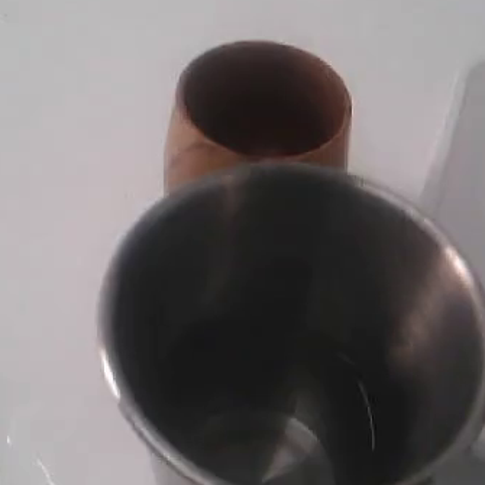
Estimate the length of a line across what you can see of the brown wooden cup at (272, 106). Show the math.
Physical size: about 7.1 cm
Endpoints: (171, 120), (349, 97)
Apparent size = sqrt((349 - 171)^2 + (120 - 97)^2) = 179 px
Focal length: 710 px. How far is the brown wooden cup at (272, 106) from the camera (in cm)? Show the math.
Depth = focal length * physical size / apparent size = 710 * 7.1 / 179 = 28.2 cm
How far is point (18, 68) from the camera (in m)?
0.403
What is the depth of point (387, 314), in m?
0.214
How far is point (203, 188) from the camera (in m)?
0.197
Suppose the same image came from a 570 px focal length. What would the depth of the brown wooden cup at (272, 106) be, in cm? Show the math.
Depth = focal length * physical size / apparent size = 570 * 7.1 / 179 = 22.6 cm
